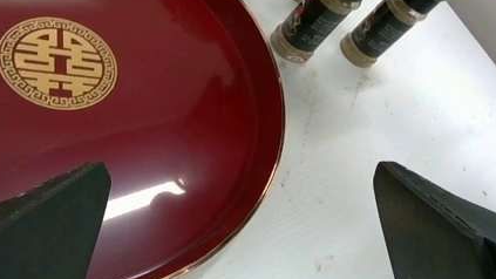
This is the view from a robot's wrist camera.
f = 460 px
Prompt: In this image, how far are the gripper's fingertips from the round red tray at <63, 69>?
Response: 7.1 inches

